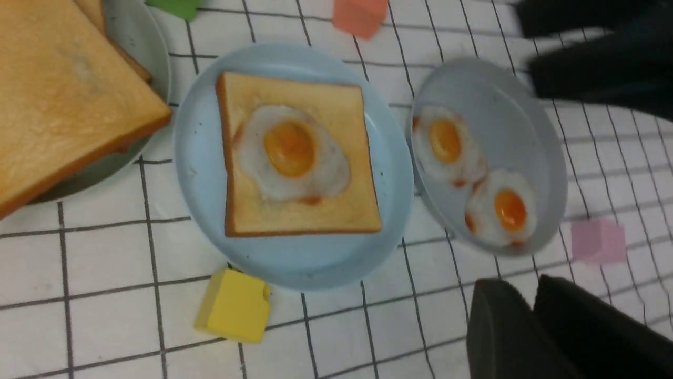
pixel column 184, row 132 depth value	33.7 centimeters.
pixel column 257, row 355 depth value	32.3 centimeters.
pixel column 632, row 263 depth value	55.3 centimeters.
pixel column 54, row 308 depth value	27.6 centimeters.
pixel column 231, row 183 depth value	32.6 centimeters.
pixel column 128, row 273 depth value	30.0 centimeters.
